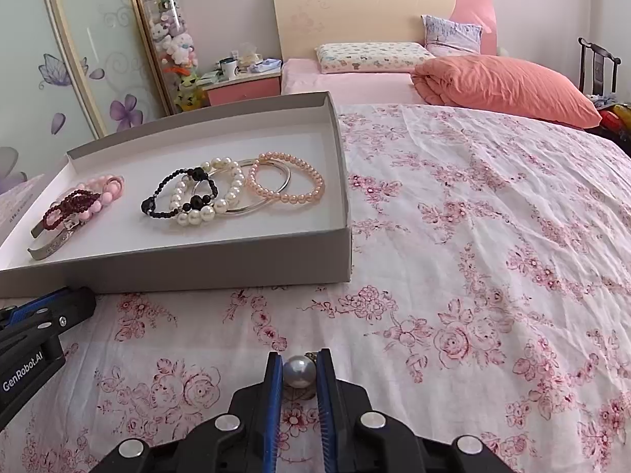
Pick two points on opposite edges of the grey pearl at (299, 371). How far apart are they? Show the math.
True span ≈ 1.3 cm
Opposite edges: (299, 355), (299, 388)
Span in the image = 388 - 355 = 33 px
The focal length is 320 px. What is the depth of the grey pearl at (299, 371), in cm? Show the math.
Depth = focal length * true span / span in the image = 320 * 1.3 / 33 = 12.6 cm
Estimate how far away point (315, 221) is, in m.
0.184
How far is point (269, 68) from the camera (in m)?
1.552
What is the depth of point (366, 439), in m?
0.072
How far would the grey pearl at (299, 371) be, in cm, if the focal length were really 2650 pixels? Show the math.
Depth = focal length * true span / span in the image = 2650 * 1.3 / 33 = 104.4 cm
